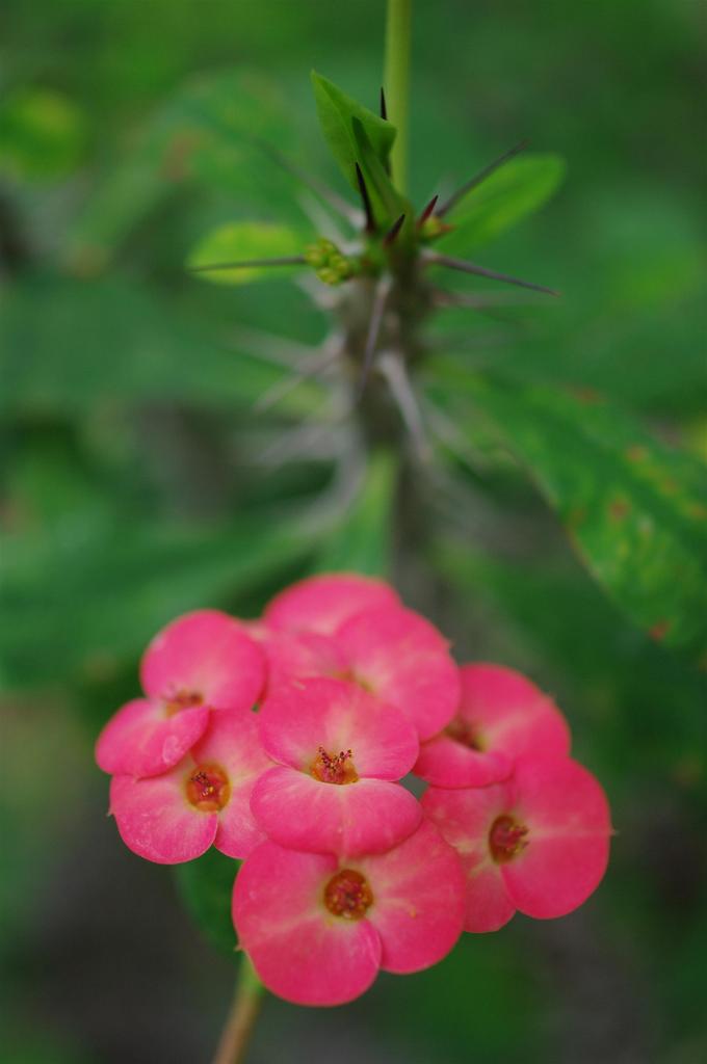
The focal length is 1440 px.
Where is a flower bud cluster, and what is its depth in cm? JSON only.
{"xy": [347, 787], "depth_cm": 18.2}
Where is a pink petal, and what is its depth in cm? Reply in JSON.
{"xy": [334, 813], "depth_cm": 17.9}
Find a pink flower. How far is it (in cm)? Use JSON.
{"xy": [346, 915], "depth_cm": 18.0}
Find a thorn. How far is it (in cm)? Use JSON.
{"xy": [486, 272], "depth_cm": 21.0}
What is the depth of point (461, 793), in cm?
18.9
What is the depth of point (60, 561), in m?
0.30
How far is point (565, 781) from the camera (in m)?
0.20
